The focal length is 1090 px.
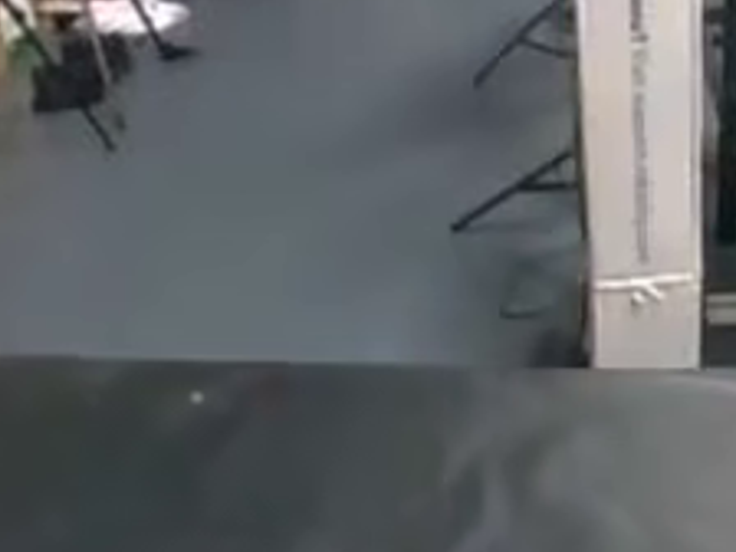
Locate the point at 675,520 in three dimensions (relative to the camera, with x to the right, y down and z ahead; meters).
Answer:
(0.102, 0.082, 0.361)

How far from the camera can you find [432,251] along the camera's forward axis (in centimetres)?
235.1

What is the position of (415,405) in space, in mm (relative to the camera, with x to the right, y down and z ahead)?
(19, 53, 440)

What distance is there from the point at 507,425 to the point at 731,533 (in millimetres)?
95

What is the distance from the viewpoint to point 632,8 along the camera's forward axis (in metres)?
1.091

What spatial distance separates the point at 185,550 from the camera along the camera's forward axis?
14.86 inches

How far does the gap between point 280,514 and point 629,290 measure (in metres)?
0.884

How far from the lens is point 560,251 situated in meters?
2.282

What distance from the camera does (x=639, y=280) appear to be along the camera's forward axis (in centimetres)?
120.7

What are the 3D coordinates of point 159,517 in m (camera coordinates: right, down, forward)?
(-0.078, 0.090, 0.394)

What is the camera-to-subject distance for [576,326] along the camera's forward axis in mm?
2014

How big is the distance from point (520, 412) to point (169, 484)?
14.0 cm

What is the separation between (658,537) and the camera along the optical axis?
0.356m

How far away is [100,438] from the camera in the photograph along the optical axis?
44.6 cm

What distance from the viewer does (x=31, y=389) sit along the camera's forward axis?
488 mm
